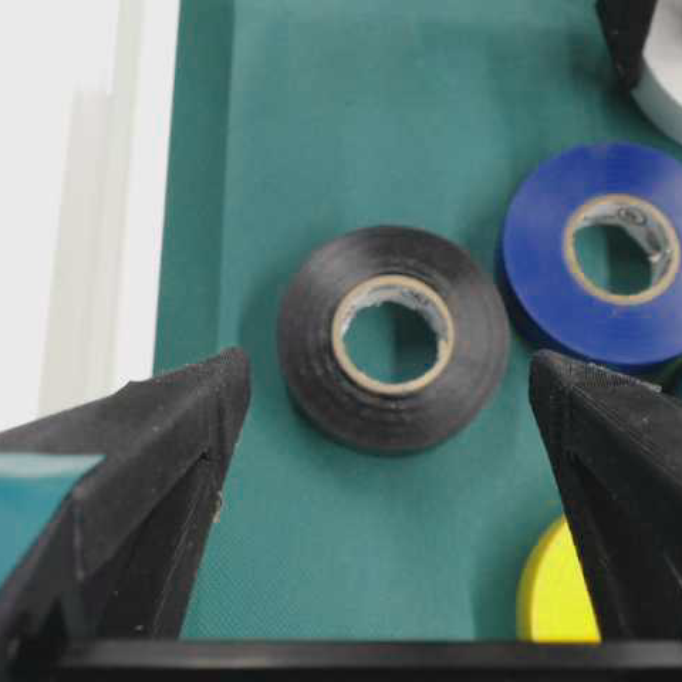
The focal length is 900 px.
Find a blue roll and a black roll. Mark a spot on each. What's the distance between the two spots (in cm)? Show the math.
Blue roll: at (632, 188), depth ~ 29.3 cm
Black roll: at (371, 266), depth ~ 27.9 cm
Gap across the image ~ 8.9 cm
Depth gap = 29.3 - 27.9 = 1.4 cm
Distance = sqrt(gap across the image**2 + depth gap**2) = sqrt(8.9**2 + 1.4**2) = 9.0 cm
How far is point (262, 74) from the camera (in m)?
0.315
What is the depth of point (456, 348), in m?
0.273
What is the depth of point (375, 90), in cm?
31.7
